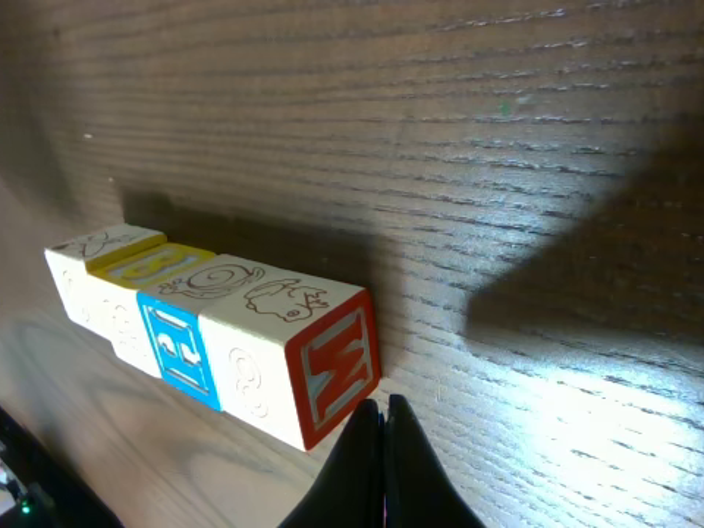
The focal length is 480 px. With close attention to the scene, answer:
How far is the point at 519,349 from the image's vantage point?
0.096 m

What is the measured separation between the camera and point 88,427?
350 mm

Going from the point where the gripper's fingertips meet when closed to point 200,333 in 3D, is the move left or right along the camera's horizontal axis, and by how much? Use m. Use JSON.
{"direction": "left", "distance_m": 0.041}

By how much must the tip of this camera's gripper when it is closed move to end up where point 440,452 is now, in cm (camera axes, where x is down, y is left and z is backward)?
(1.5, -1.9, -2.8)

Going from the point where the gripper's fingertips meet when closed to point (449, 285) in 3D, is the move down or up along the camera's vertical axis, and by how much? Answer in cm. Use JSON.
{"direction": "up", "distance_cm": 3.0}

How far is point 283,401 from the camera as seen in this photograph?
4.12 inches

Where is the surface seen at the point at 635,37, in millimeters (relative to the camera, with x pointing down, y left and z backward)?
(-32, -40, -65)

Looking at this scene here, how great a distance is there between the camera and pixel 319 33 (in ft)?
0.322

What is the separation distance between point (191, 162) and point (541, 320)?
4.24 inches

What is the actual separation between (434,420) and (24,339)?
0.364 m

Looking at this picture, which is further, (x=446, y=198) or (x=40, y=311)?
(x=40, y=311)

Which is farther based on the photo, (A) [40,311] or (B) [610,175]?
(A) [40,311]

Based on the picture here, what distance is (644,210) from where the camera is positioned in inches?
2.84

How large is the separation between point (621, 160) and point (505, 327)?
3.9cm

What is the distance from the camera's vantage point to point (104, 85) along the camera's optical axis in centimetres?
15.8

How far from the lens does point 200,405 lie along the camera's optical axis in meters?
0.208

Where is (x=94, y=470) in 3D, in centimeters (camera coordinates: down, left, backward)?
(16.6, 20.6, -39.0)

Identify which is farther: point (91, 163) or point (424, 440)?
point (91, 163)

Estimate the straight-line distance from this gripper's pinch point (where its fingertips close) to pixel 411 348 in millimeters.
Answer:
27

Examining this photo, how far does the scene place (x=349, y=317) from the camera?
11.2 cm

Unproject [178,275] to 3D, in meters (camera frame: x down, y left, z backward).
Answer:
(0.003, 0.050, -0.139)

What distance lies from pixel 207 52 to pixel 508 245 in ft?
0.292

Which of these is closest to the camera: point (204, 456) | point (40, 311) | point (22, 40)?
point (22, 40)

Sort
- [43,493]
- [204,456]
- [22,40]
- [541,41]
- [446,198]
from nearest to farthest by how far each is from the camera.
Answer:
[541,41] → [446,198] → [22,40] → [204,456] → [43,493]

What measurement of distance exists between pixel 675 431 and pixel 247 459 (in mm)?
162

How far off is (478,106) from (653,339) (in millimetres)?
50

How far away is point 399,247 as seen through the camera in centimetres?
10.6
